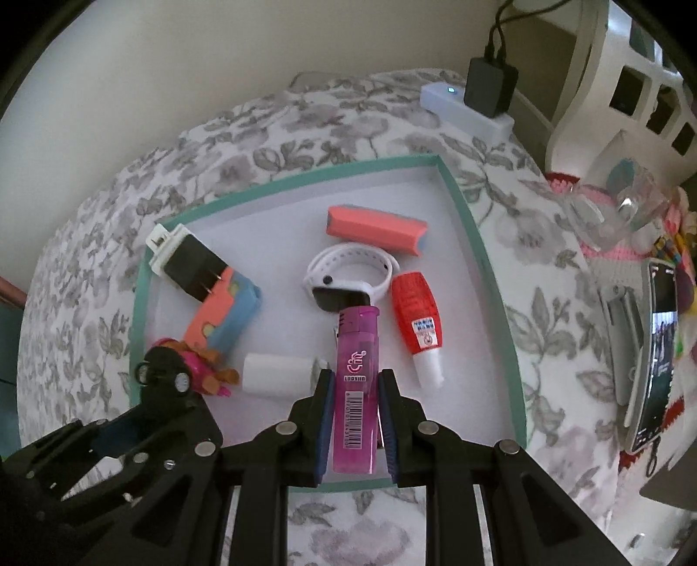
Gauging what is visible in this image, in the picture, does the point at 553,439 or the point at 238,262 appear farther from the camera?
the point at 238,262

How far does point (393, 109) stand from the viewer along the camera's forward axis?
26.9cm

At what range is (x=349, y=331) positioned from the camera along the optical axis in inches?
5.05

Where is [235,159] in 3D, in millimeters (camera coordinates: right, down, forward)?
(-145, -181, 272)

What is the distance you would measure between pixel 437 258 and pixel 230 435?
8.24 inches

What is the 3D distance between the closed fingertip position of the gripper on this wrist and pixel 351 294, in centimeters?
5.6

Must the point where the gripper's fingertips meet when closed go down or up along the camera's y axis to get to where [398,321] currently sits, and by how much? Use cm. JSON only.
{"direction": "up", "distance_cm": 2.7}

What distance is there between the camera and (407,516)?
0.141 meters

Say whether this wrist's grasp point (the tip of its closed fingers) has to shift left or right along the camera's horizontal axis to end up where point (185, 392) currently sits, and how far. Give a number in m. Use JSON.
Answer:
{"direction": "left", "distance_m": 0.085}

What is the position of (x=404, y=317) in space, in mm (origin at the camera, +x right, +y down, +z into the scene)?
(32, 7, 167)

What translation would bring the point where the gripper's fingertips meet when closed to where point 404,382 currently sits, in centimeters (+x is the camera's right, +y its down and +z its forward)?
(3.3, 1.4, 4.1)

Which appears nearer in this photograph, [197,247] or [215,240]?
[197,247]

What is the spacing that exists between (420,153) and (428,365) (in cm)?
21.0

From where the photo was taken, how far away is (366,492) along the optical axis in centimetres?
15.1

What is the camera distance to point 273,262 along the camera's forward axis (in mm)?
212

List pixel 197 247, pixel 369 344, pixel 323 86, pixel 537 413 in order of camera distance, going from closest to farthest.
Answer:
pixel 369 344 → pixel 537 413 → pixel 197 247 → pixel 323 86

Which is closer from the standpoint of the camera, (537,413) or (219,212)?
(537,413)

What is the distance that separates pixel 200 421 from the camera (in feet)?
0.361

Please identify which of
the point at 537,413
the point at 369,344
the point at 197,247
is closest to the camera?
the point at 369,344

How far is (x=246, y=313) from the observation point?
186 mm

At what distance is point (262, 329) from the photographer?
19.5 centimetres

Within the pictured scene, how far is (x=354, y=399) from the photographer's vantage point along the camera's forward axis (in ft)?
0.385

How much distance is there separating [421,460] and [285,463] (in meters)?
0.041

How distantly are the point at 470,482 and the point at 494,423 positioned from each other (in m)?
0.123

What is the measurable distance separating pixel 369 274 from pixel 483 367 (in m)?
0.107

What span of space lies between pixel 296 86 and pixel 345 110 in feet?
0.510

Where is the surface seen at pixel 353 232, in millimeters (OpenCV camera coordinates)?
(0, -50, 177)
